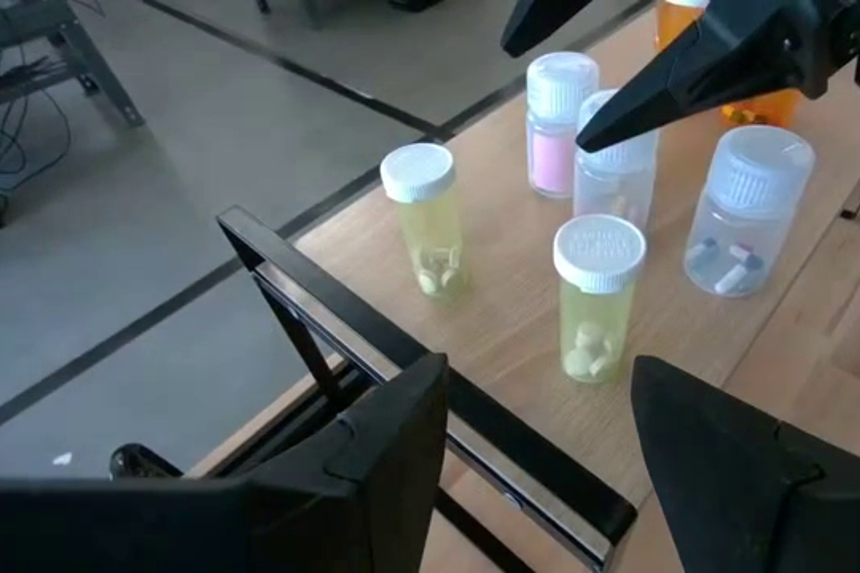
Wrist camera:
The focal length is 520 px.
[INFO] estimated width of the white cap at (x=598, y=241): 25 mm
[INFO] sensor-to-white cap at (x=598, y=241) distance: 151 mm
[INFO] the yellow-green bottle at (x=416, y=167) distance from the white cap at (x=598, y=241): 74 mm
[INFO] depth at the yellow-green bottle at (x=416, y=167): 185 mm
